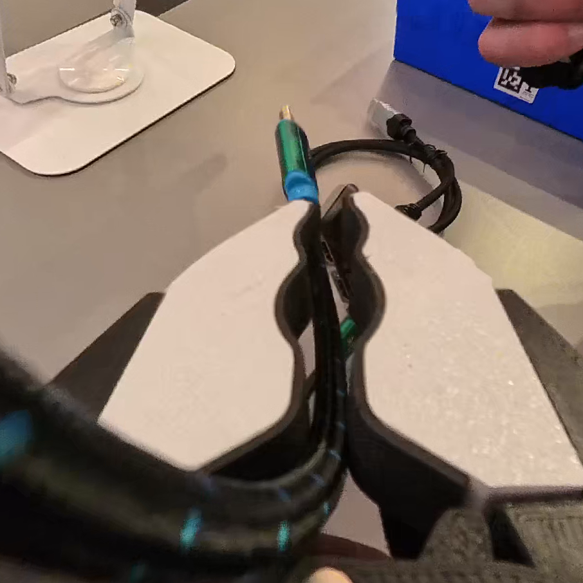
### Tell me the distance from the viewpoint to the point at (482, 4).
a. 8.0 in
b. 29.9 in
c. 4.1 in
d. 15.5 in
a

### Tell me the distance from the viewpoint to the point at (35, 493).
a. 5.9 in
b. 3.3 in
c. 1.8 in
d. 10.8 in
c

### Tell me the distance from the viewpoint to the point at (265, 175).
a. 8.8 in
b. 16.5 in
b

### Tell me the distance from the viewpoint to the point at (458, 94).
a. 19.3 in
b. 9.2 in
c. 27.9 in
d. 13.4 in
a

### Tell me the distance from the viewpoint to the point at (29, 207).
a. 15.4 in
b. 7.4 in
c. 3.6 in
a

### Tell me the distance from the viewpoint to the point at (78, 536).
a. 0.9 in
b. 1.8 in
b

